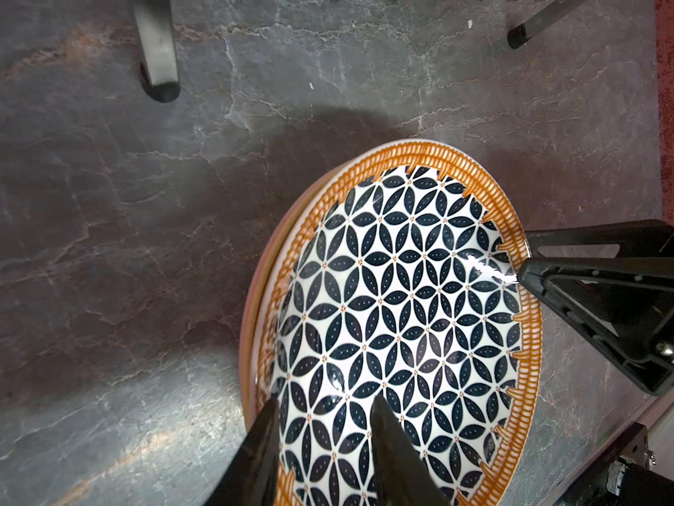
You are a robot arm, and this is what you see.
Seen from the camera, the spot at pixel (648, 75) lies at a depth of eighteen inches.
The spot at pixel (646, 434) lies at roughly sixteen inches from the camera.
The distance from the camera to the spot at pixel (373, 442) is four inches.
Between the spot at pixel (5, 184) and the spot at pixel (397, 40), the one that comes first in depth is the spot at pixel (5, 184).
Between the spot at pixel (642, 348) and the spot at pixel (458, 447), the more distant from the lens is the spot at pixel (458, 447).
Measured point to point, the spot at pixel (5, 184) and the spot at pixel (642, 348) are twelve inches apart.
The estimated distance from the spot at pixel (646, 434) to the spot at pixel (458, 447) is seventeen inches.
